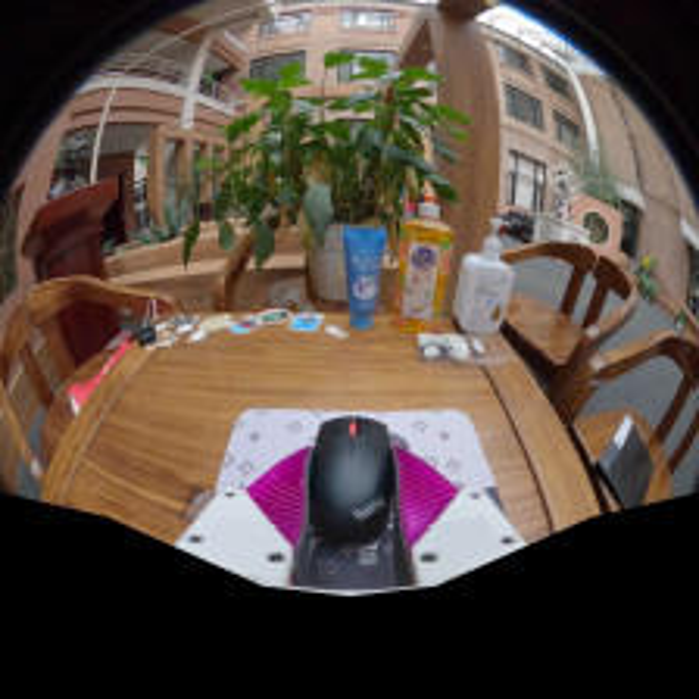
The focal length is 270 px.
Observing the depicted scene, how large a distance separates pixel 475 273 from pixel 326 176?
0.559m

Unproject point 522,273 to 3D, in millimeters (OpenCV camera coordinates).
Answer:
(2128, -932, 2779)

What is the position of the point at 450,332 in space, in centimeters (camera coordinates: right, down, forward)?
(17.3, -2.8, 44.7)

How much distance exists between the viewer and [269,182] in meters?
0.699

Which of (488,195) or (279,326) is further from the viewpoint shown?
(488,195)

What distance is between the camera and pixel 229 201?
80.0cm

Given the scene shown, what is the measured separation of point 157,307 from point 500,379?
787 millimetres

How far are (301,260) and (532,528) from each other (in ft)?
5.059

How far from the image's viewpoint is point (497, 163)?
1.065 meters

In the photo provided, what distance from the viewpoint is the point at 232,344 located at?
15.68 inches

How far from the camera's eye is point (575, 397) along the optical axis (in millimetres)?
451

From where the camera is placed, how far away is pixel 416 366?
1.196 feet

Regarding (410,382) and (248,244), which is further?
(248,244)

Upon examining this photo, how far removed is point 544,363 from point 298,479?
2.761ft

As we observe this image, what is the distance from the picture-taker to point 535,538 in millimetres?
150

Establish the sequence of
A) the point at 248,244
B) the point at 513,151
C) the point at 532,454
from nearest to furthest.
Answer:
the point at 532,454 < the point at 248,244 < the point at 513,151

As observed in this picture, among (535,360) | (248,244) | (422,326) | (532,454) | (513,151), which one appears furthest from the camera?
(513,151)

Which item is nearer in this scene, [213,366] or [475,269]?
[213,366]

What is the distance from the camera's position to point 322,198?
1.930 ft

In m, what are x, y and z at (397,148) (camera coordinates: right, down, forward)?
(0.123, -0.514, 0.552)

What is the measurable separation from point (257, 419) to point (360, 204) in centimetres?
72.6

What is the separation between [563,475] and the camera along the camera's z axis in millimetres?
197

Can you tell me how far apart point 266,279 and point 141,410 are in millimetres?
1219
